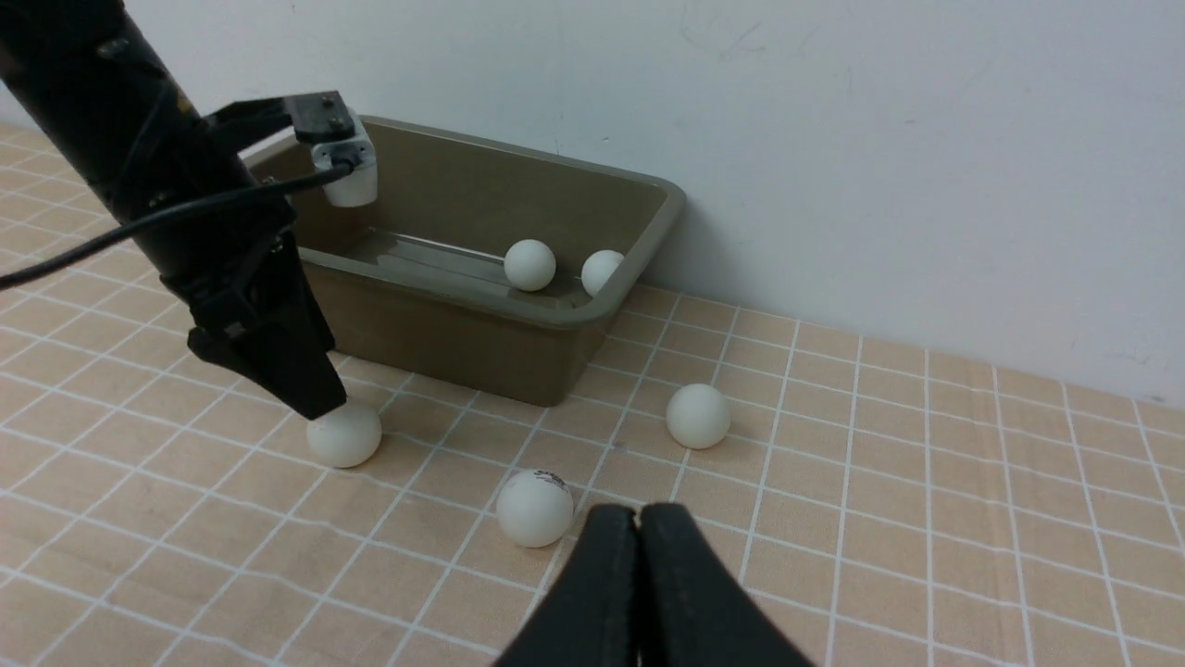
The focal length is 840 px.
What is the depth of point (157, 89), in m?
0.346
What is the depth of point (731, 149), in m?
0.617
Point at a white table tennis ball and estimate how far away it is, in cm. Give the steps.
Location: (532, 510)
Endpoints: (496, 508), (573, 508)
Size in the image = 573 - 496 = 77 px
Real size ~ 4.0 cm
Depth = focal length * real size / size in the image = 840 * 4.0 / 77 = 43.6 cm
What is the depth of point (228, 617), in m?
0.397
